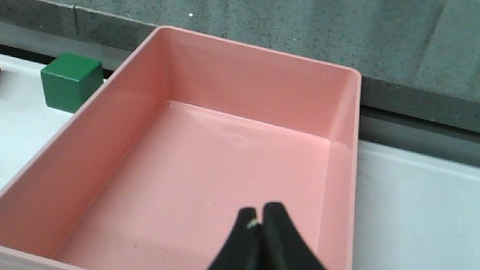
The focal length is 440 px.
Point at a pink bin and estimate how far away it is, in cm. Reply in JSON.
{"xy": [208, 127], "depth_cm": 53.2}
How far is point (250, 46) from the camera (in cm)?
49.9
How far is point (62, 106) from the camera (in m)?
0.521
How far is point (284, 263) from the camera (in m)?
0.084
